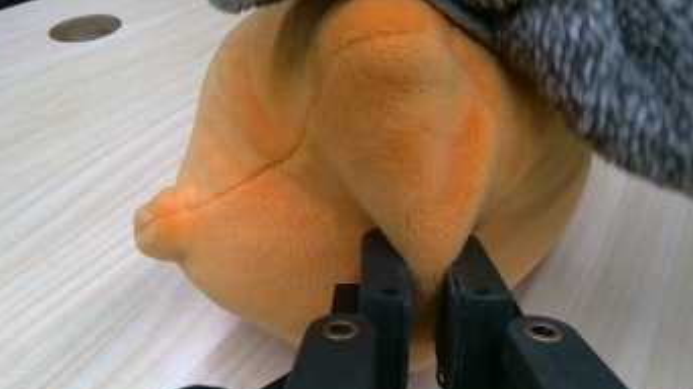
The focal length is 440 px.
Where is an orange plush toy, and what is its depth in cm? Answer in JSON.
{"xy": [371, 126], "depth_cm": 8.3}
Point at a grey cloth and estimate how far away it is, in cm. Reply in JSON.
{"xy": [669, 73], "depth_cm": 8.7}
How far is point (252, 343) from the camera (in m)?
0.157
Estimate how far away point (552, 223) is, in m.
0.148
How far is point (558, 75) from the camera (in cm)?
9.4
